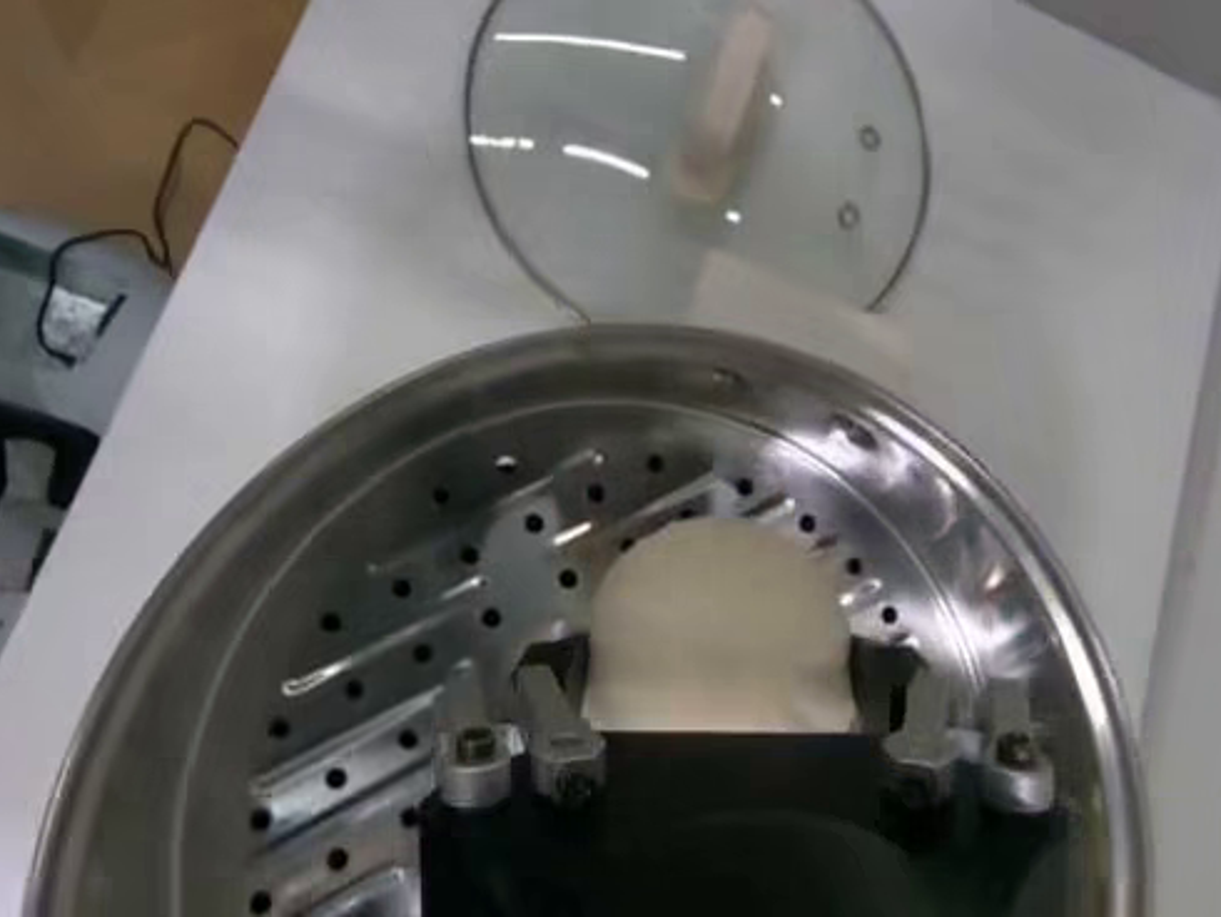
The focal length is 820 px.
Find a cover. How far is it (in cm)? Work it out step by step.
Pixel: (624, 125)
Edge pixels: (472, 159), (928, 159)
Span in pixels = 928 - 472 = 456 px
Physical span ~ 27.4 cm
Distance from the camera = focal length * physical span / span in pixels = 820 * 27.4 / 456 = 49.3 cm
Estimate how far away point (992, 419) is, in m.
0.494
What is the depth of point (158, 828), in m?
0.230
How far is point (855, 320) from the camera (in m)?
0.480
